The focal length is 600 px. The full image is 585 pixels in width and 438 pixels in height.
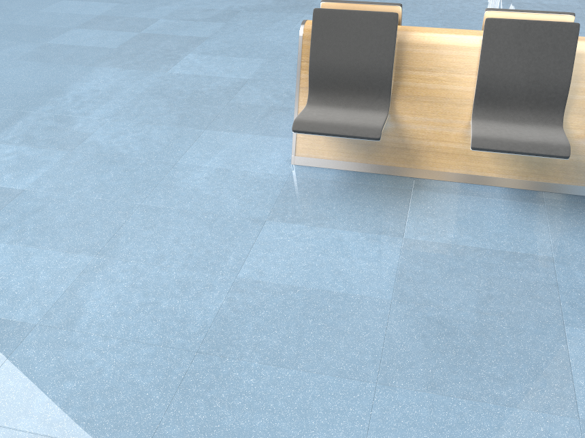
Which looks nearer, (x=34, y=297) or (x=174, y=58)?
(x=34, y=297)

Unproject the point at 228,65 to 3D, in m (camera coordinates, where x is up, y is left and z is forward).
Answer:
(1.34, 0.55, 5.28)

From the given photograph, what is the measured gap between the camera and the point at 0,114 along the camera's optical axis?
4508mm

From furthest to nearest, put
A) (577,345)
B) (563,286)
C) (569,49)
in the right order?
(569,49), (563,286), (577,345)

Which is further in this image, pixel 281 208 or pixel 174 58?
pixel 174 58

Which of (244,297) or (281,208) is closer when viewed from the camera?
(244,297)

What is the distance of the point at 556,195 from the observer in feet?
11.2

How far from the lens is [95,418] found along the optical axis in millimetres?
2228

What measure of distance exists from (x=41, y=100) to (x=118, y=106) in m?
0.63

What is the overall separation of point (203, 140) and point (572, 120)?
90.3 inches

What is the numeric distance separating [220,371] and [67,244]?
1.23 m

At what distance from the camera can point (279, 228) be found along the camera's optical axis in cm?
320

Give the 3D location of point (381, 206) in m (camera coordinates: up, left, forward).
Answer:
(0.07, -0.50, 3.36)

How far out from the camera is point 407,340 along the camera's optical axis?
250cm

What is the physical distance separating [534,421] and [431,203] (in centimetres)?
147

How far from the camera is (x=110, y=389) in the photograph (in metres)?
2.34

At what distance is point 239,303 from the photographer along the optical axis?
272cm

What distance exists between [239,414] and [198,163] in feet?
6.41

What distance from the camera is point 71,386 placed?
2.35 m

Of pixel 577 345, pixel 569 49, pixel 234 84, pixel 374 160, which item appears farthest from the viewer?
pixel 234 84

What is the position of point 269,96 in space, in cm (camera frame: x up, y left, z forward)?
(95, 18, 468)

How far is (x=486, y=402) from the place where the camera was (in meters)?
2.23

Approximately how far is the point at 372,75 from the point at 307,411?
6.64 feet
